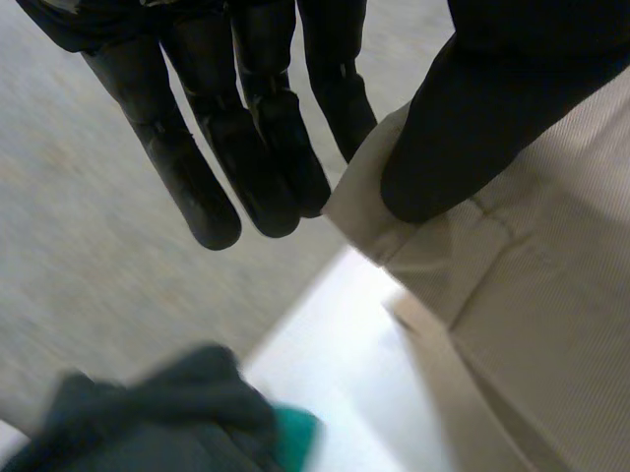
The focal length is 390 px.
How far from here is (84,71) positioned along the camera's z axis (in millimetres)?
528

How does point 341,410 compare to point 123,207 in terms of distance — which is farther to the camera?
point 123,207

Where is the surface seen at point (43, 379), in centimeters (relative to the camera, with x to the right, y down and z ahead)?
(-38.7, 19.9, 54.5)

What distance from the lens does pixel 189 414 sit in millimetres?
327

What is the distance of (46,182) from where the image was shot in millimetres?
527

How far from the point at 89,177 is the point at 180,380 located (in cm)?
34.6

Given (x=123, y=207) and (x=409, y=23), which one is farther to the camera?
(x=409, y=23)

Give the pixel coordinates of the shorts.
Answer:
[532,296]

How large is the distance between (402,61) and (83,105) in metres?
0.500

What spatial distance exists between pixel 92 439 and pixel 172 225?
0.329 m

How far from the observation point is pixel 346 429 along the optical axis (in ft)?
1.050

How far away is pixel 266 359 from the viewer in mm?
572

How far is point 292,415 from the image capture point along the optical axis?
35.0 centimetres

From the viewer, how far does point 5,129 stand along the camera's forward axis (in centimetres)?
50.9

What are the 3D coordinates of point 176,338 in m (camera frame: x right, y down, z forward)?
(-0.213, 0.153, 0.590)

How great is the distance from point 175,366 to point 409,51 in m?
0.608

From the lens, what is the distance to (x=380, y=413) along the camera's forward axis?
0.305 metres

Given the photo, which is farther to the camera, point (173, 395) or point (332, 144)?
point (332, 144)
